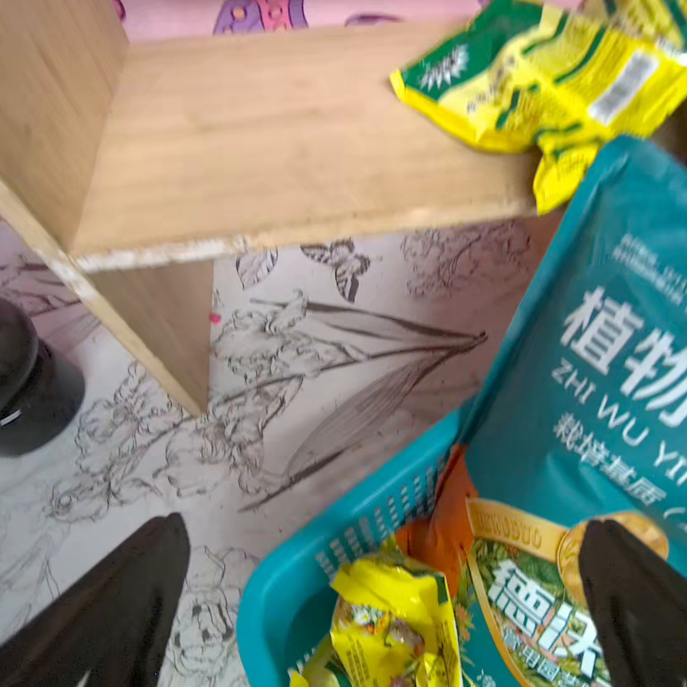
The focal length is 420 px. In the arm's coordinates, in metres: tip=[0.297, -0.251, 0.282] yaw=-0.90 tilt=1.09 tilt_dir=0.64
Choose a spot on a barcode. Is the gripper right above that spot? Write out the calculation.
Barcode: pixel (640, 67)
Going straight down, the gripper lands at: (369, 599)
Gap right in the image ~ 0.134 m
Gap up in the image ~ 0.205 m
Image right, in the arm's axes = (cos(yaw), sin(yaw)) = (cos(-0.90), sin(-0.90)) = (0.622, -0.783)
Image up, in the arm's axes = (-sin(yaw), cos(yaw)) = (0.783, 0.622)
Move = gap right * image right + gap up * image up = 0.134 * (0.622, -0.783) + 0.205 * (0.783, 0.622) = (0.244, 0.023) m
Target = tip + move = (0.297, -0.251) + (0.244, 0.023) = (0.541, -0.228) m
Length of the move = sqrt(0.244**2 + 0.023**2) = 0.245 m
Lined up (within 0.02 m)? 0.245 >= 0.02, so no
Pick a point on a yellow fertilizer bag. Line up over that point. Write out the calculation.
Yellow fertilizer bag: pixel (540, 78)
Going straight down, the gripper lands at: (369, 599)
Gap right in the image ~ 0.090 m
Gap up in the image ~ 0.220 m
Image right, in the arm's axes = (cos(yaw), sin(yaw)) = (cos(-0.90), sin(-0.90)) = (0.622, -0.783)
Image up, in the arm's axes = (-sin(yaw), cos(yaw)) = (0.783, 0.622)
Move = gap right * image right + gap up * image up = 0.090 * (0.622, -0.783) + 0.220 * (0.783, 0.622) = (0.228, 0.066) m
Target = tip + move = (0.297, -0.251) + (0.228, 0.066) = (0.525, -0.185) m
Length of the move = sqrt(0.228**2 + 0.066**2) = 0.237 m
Lined up before moving (within 0.02 m)? 0.237 >= 0.02, so no
